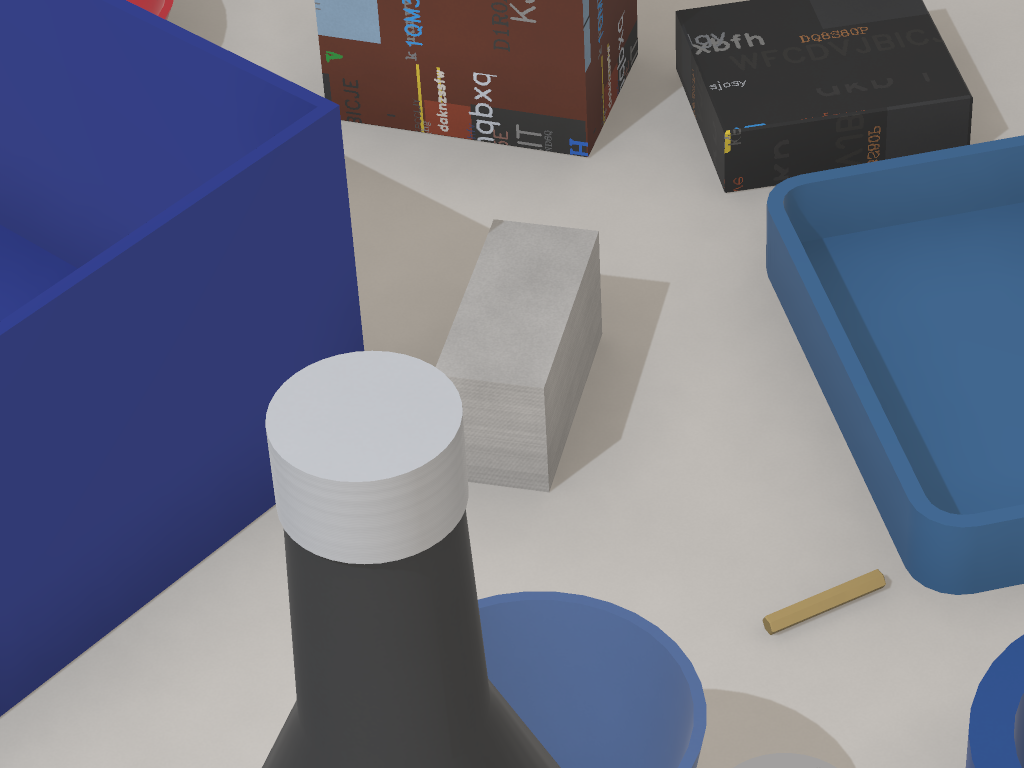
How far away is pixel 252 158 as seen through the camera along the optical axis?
812 millimetres

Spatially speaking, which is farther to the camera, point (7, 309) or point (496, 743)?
point (7, 309)

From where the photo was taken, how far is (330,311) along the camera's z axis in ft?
2.84

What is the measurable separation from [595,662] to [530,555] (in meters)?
0.12

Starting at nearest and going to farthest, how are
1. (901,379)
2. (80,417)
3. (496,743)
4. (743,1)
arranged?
(496,743) < (80,417) < (901,379) < (743,1)

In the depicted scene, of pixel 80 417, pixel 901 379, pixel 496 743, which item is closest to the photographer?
pixel 496 743

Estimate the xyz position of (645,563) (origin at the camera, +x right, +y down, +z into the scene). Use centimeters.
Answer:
(3.8, 5.1, 85.8)

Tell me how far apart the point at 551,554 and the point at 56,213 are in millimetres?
210

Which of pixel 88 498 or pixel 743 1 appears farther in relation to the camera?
pixel 743 1

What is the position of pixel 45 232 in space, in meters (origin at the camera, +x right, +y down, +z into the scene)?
(-0.150, -0.049, 0.969)

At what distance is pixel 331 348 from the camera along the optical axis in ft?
2.87

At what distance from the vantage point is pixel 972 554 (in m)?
0.83

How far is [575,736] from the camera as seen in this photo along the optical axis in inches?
29.98

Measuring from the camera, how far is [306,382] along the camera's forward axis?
46.3cm

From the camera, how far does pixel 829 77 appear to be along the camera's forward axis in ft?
3.25

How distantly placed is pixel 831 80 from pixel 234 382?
25.3 centimetres

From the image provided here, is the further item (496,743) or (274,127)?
(274,127)

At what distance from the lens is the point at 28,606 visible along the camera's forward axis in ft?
2.67

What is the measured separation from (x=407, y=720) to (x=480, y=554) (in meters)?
0.39

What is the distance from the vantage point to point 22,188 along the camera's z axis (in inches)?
37.96

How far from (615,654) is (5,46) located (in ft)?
1.01

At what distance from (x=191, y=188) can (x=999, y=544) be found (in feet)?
0.85

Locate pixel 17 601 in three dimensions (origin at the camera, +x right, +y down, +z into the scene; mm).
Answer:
(-133, 59, 810)
